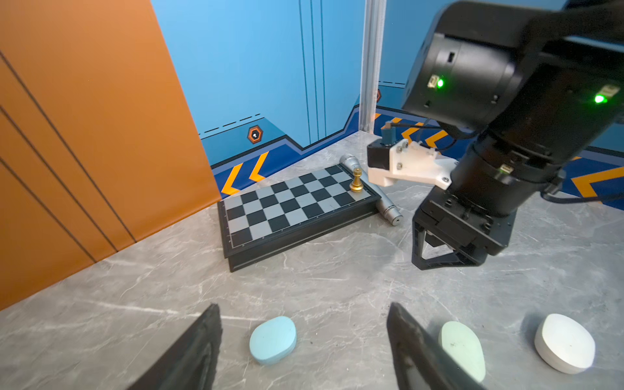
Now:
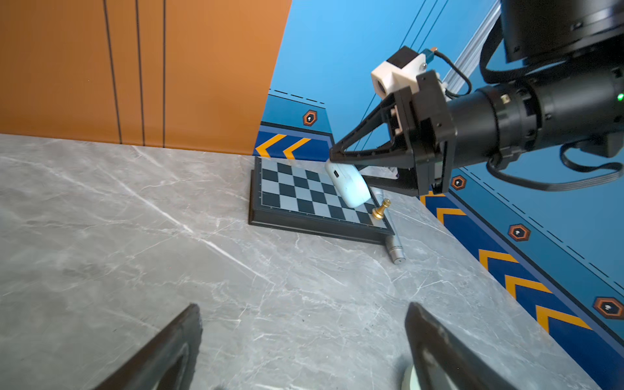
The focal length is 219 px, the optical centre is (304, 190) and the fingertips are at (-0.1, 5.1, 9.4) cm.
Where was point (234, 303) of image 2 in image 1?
[235, 363]
